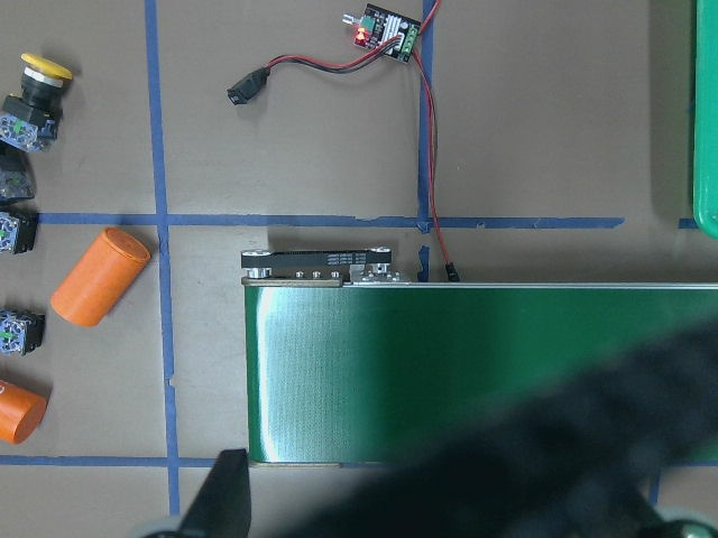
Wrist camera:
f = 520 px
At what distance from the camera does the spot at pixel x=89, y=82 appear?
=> 464 mm
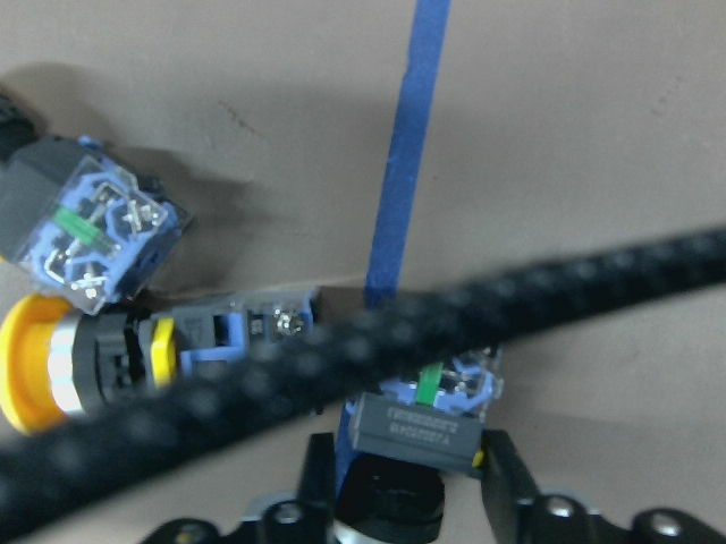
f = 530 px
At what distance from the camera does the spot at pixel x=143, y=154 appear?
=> 161 mm
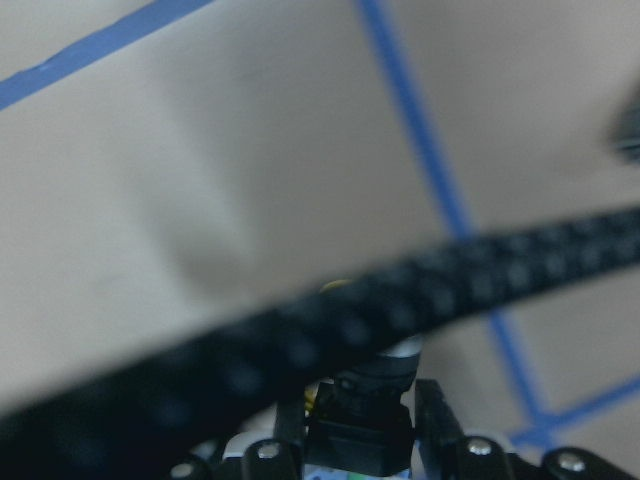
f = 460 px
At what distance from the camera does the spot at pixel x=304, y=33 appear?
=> 194 mm
